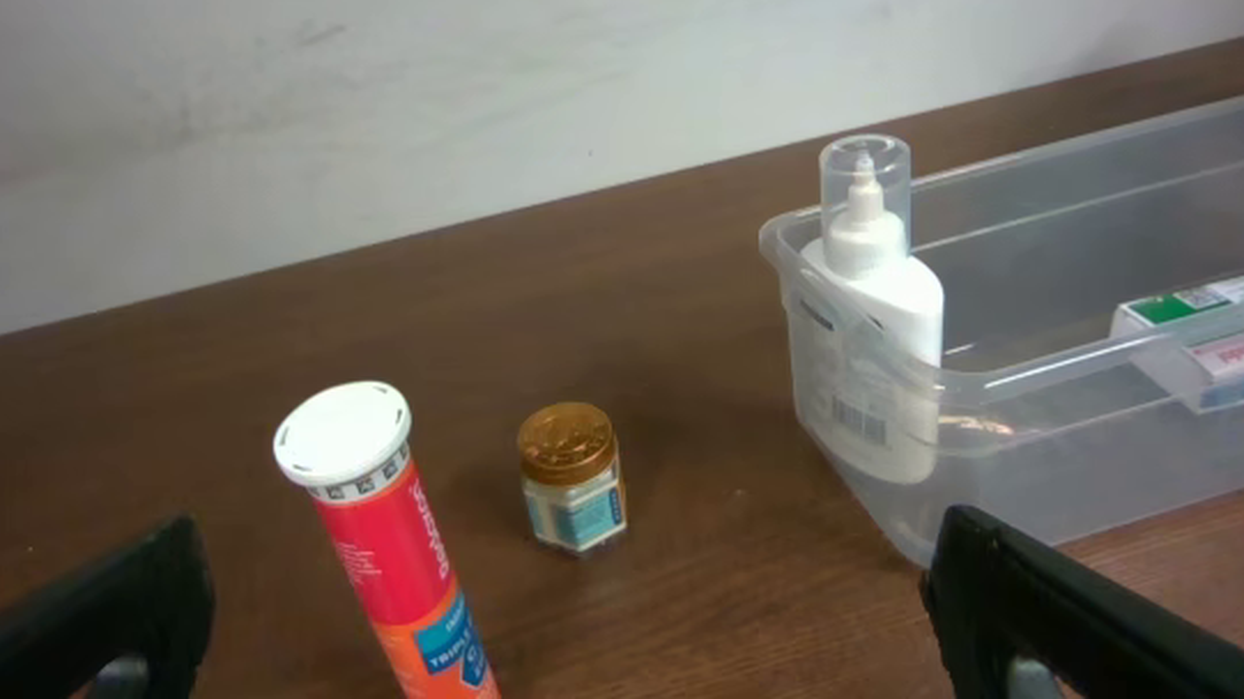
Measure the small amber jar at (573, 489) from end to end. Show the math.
Real size ≈ 6.2 cm
Endpoints: (560, 403), (584, 553)
Size in the image = √((584 − 560)² + (553 − 403)²) = 152 px
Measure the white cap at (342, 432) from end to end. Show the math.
Real size ≈ 3.2 cm
Endpoints: (277, 459), (407, 407)
Size in the image = √((407 − 277)² + (459 − 407)²) = 140 px
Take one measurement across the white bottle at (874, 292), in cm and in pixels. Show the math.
Real size ≈ 12.7 cm
Endpoints: (866, 136), (884, 480)
Size in the image = √((884 − 866)² + (480 − 136)²) = 344 px
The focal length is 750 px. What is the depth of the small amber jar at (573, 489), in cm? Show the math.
Distance = focal length × real size / size in the image = 750 × 6.2 / 152 = 30.6 cm
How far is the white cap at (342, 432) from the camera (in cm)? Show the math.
Distance = focal length × real size / size in the image = 750 × 3.2 / 140 = 17.1 cm
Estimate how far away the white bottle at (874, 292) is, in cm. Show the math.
Distance = focal length × real size / size in the image = 750 × 12.7 / 344 = 27.7 cm
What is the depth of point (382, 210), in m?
0.609
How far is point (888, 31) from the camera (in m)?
0.636
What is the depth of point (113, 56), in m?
0.516
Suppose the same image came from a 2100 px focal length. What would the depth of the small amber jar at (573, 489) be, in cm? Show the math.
Distance = focal length × real size / size in the image = 2100 × 6.2 / 152 = 85.7 cm
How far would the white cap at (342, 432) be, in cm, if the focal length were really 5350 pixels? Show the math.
Distance = focal length × real size / size in the image = 5350 × 3.2 / 140 = 122.3 cm
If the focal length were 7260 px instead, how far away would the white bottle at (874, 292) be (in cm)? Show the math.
Distance = focal length × real size / size in the image = 7260 × 12.7 / 344 = 268.0 cm
